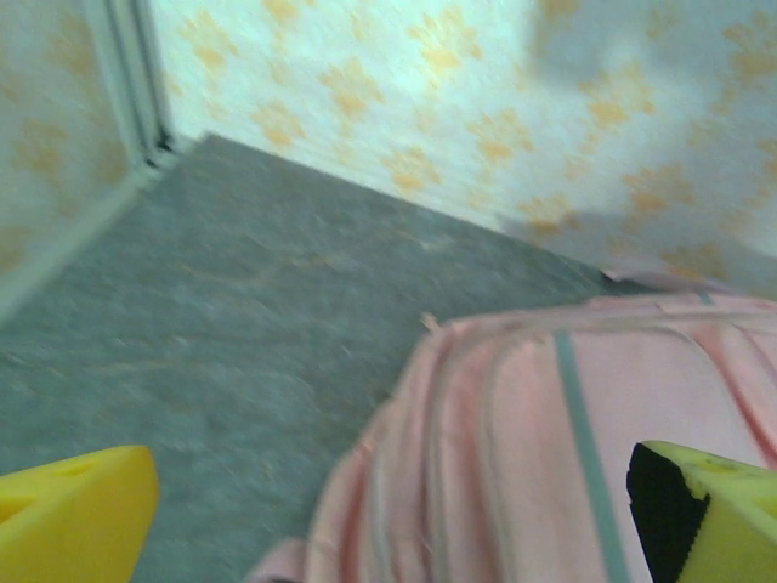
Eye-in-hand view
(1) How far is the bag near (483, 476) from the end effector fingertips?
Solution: 17.5 cm
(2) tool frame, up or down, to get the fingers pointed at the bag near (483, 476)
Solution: down
